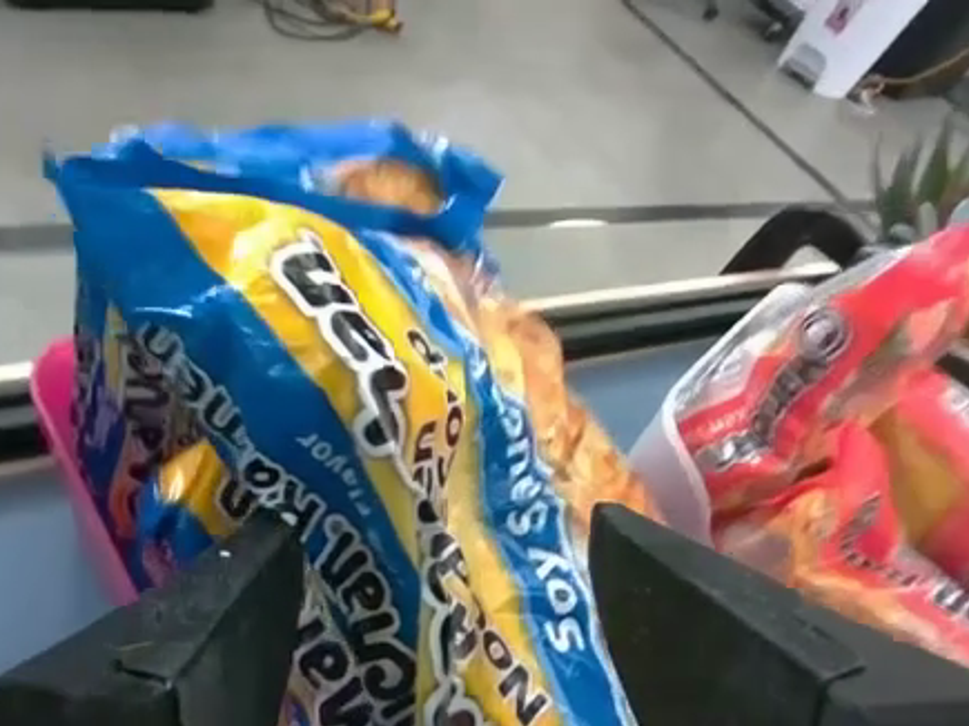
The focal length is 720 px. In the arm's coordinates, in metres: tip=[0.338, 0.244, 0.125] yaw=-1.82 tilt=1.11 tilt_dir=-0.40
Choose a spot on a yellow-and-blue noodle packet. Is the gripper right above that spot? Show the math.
Yellow-and-blue noodle packet: at (335, 379)
Spot straight below the gripper: (416, 582)
Error right in the image ≈ -0.020 m
Error up in the image ≈ 0.023 m
Image right, in the arm's axes = (cos(yaw), sin(yaw)) = (cos(-1.82), sin(-1.82)) = (-0.247, -0.969)
Image up, in the arm's axes = (-sin(yaw), cos(yaw)) = (0.969, -0.247)
Move = error right · image right + error up · image up = -0.020 · (-0.247, -0.969) + 0.023 · (0.969, -0.247) = (0.027, 0.014) m
Goal = tip + move = (0.338, 0.244) + (0.027, 0.014) = (0.365, 0.258) m
Distance to move = √(0.027² + 0.014²) = 0.030 m
Lined up (within 0.02 m)? 0.030 ≥ 0.02, so no
